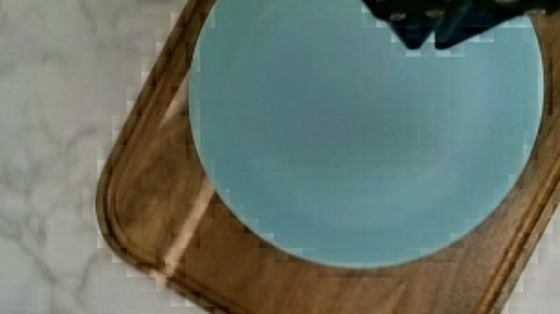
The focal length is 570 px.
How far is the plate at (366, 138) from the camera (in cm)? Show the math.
Real size ≈ 24.9 cm
Opposite edges: (189, 83), (524, 166)
Apparent size = √((524 − 189)² + (166 − 83)²) = 345 px
Distance from the camera = focal length × real size ÷ apparent size = 570 × 24.9 ÷ 345 = 41.1 cm
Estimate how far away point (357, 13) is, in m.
0.43
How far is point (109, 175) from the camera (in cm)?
46.3
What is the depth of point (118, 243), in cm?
46.1
